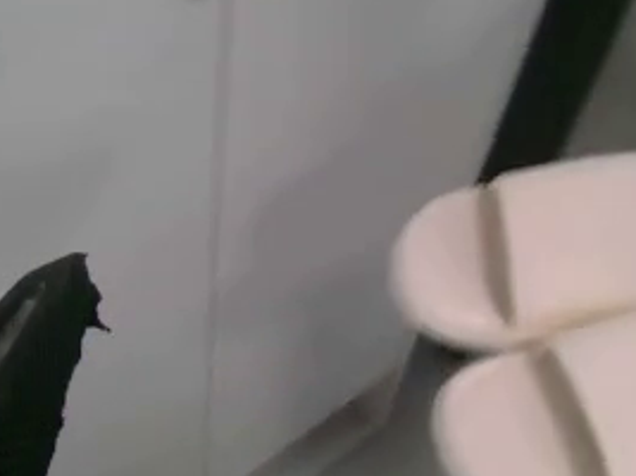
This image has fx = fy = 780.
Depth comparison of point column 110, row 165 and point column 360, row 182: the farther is point column 360, row 182.
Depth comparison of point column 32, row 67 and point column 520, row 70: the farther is point column 520, row 70.
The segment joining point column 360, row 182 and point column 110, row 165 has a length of 21.5 centimeters.
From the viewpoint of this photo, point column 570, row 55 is 57.3 centimeters away.
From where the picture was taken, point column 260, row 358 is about 54.3 centimeters away.
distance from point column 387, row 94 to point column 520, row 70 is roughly 14.6 centimeters
